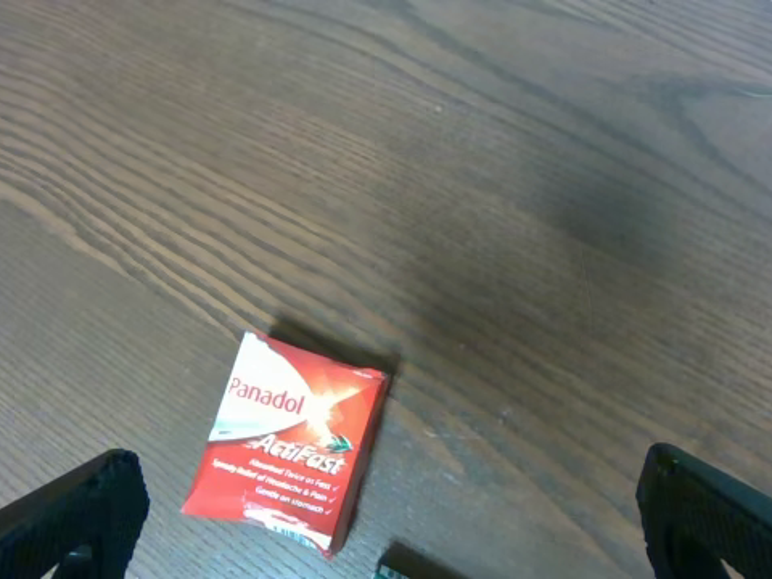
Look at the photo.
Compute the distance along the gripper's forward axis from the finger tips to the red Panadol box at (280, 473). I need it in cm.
9.7 cm.

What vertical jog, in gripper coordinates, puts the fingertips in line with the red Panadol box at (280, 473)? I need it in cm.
9.9 cm down.

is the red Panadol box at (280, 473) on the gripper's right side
No.

